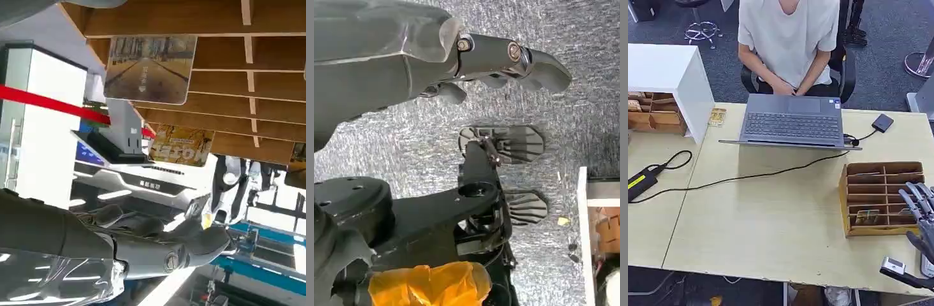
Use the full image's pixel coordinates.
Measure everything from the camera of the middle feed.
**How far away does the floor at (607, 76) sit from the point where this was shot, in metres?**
Approximately 0.567 metres

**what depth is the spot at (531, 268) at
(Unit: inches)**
Approximately 32.0 inches

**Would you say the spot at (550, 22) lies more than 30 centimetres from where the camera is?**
Yes

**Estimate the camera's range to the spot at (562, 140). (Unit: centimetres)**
Approximately 65.4 centimetres

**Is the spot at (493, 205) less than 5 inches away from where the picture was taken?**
No

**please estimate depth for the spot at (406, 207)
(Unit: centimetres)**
Approximately 31.9 centimetres

